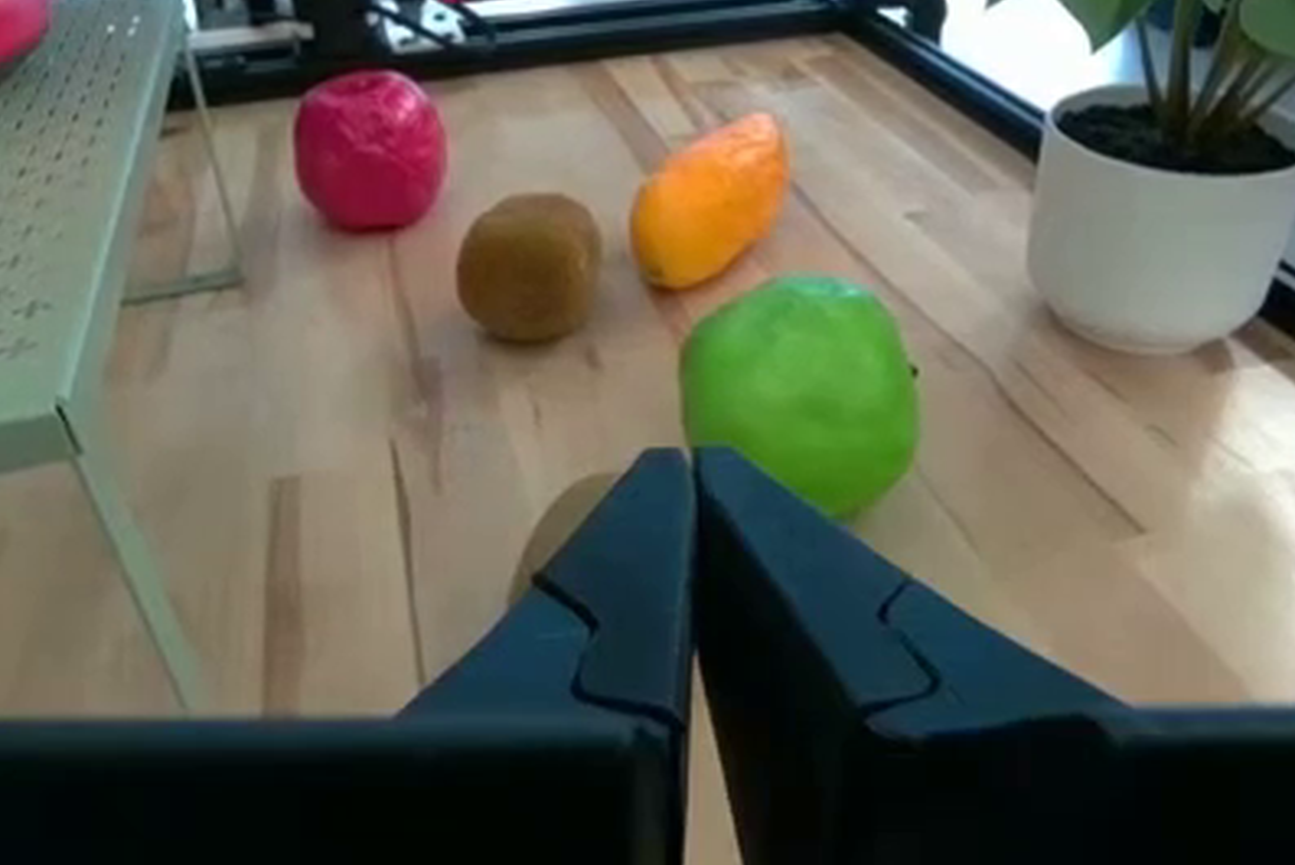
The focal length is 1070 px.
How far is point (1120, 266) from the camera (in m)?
0.393
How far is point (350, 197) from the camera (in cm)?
52.0
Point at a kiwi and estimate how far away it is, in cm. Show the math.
Pixel: (530, 246)
Edge pixels: (528, 194), (528, 341)
Size in the image = 341 − 194 = 147 px
True size ≈ 6.0 cm
Distance = focal length × true size / size in the image = 1070 × 6.0 / 147 = 43.7 cm
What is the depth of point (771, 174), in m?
0.493
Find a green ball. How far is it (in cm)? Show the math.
Pixel: (797, 380)
Edge pixels: (697, 326), (916, 436)
Size in the image = √((916 − 697)² + (436 − 326)²) = 245 px
True size ≈ 7.4 cm
Distance = focal length × true size / size in the image = 1070 × 7.4 / 245 = 32.3 cm
